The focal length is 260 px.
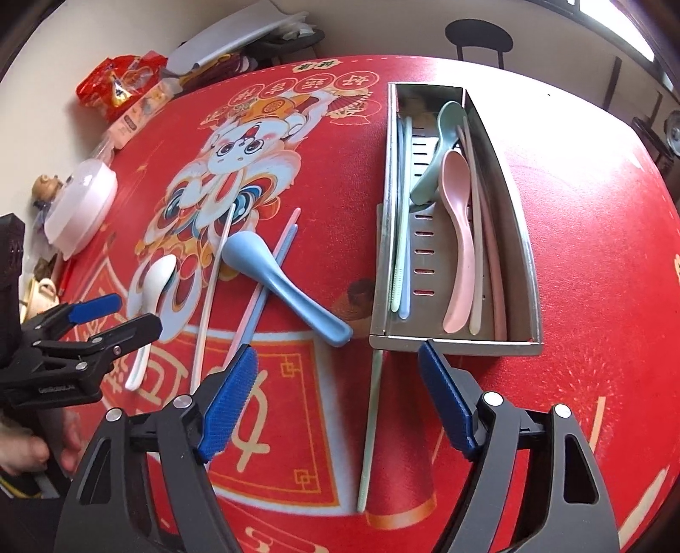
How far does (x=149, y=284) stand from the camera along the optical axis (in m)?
0.218

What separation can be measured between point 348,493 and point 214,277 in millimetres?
202

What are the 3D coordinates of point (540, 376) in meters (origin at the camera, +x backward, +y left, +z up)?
(-0.131, -0.141, -0.064)

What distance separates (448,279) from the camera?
0.571ft

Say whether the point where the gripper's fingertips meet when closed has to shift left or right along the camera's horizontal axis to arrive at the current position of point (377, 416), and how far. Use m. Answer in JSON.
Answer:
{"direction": "right", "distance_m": 0.025}

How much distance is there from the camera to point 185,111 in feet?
1.491

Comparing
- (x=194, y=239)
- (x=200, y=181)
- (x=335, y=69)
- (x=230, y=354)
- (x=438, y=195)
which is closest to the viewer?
(x=230, y=354)

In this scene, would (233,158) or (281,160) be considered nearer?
(281,160)

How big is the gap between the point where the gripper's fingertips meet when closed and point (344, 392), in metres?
0.047

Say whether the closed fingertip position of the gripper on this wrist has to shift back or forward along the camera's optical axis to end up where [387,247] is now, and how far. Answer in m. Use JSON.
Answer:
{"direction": "forward", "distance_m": 0.020}

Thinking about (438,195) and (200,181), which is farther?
(200,181)

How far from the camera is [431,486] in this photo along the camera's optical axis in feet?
0.398

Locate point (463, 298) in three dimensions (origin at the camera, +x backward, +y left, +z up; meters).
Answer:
(-0.149, -0.079, -0.010)

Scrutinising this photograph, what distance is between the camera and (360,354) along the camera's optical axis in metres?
0.168

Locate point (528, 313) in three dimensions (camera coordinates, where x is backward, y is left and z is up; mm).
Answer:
(-117, -108, -17)

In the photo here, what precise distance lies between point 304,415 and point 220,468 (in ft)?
0.290

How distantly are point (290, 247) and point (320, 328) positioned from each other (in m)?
0.080

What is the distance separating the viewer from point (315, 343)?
0.178m

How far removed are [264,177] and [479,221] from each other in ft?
0.708

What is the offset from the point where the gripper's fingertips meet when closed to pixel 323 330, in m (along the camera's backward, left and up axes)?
(-0.038, 0.009, 0.006)

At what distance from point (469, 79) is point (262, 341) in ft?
1.530

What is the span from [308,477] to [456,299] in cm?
15.2

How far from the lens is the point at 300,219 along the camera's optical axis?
224mm

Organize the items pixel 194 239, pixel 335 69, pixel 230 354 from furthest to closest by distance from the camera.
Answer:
pixel 335 69 → pixel 194 239 → pixel 230 354

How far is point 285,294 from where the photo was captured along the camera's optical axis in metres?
0.189

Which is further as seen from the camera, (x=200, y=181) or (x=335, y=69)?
(x=335, y=69)

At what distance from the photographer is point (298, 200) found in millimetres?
234
